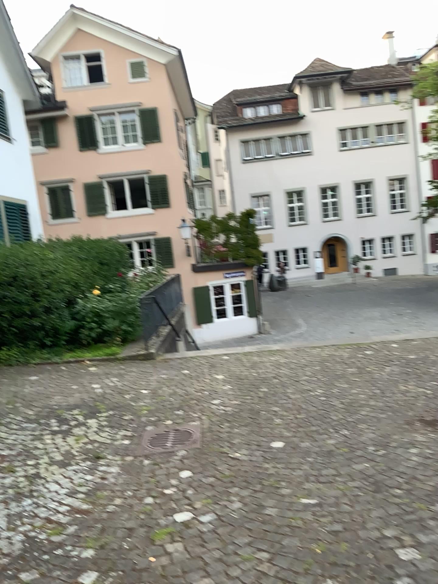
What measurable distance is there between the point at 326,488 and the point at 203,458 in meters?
1.12

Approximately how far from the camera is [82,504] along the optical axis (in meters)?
3.37

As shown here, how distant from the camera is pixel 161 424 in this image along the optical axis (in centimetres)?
493

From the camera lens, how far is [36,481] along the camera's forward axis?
12.5 feet

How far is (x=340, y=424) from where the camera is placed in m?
4.41

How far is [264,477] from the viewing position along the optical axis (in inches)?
139

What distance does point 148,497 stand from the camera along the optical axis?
339cm

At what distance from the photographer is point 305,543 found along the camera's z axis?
2.66 m

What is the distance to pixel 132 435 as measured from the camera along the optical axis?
468 centimetres

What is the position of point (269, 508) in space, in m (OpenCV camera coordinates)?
(0.31, 1.38, 3.06)

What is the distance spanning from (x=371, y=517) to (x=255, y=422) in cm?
192

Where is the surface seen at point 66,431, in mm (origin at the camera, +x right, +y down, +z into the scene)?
(-1566, 1435, 4938)

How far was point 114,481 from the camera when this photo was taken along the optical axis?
12.2ft

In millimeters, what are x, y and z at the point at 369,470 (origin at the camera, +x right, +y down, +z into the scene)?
(1070, 1285, 3467)
